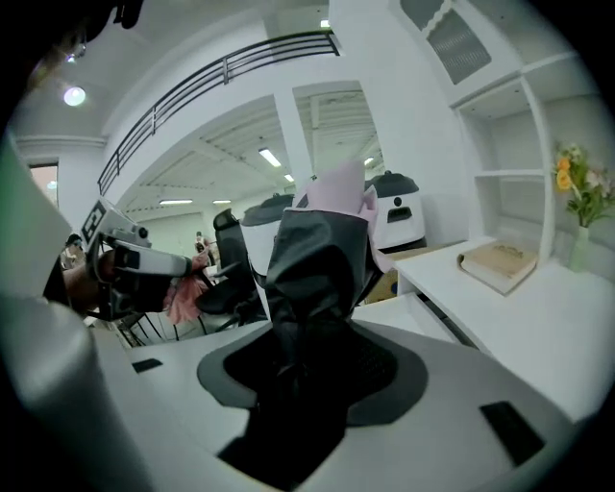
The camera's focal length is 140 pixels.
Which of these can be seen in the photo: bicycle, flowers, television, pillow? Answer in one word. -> Flowers
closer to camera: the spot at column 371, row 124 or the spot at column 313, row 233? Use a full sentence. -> Measured from the camera, the closer of the spot at column 371, row 124 and the spot at column 313, row 233 is the spot at column 313, row 233.
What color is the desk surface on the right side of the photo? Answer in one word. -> White
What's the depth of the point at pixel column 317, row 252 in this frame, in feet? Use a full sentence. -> From the viewpoint of this photo, the point at pixel column 317, row 252 is 0.3 ft away.
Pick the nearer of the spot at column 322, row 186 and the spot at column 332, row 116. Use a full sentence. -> Depth-wise, of the spot at column 322, row 186 and the spot at column 332, row 116, the nearer is the spot at column 322, row 186.
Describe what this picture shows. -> A fisheye view from a gripper holding a pink cloth shows a white desk with shelves, a book and a vase of flowers on the right, with another gripper on the left and a large white room with a black-railed upper level behind.
